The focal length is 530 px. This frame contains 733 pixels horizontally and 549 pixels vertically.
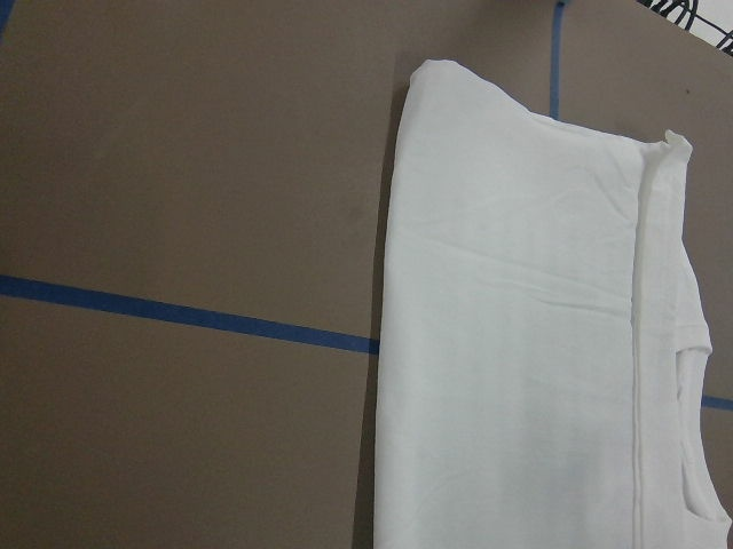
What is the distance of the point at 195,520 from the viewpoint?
0.284m

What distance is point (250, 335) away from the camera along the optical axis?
315 mm

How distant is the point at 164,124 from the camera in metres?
0.317

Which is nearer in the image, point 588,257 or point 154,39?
point 154,39

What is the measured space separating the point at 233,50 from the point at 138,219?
0.129 meters

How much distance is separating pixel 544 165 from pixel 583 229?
0.211ft

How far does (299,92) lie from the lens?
361mm

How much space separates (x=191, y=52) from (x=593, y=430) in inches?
15.48

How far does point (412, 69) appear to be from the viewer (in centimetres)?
40.9

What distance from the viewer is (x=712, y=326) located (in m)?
0.507

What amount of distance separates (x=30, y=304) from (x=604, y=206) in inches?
17.05

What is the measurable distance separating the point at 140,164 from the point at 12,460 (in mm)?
167

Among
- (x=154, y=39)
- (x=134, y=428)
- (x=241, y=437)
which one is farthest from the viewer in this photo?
(x=154, y=39)

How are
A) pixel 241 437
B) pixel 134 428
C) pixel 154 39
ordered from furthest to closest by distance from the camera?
pixel 154 39 > pixel 241 437 > pixel 134 428

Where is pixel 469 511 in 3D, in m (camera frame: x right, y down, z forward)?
(0.067, 0.154, 0.351)

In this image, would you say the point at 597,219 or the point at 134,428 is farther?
the point at 597,219

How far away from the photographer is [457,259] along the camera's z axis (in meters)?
0.385

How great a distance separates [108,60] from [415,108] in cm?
20.2

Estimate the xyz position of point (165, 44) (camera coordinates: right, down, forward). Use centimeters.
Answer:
(-12.4, -14.4, 32.6)

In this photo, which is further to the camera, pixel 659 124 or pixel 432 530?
pixel 659 124

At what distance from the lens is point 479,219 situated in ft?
1.318

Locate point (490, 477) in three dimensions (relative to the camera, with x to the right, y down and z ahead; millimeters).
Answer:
(84, 136, 363)

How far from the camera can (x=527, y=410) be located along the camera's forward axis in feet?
1.270
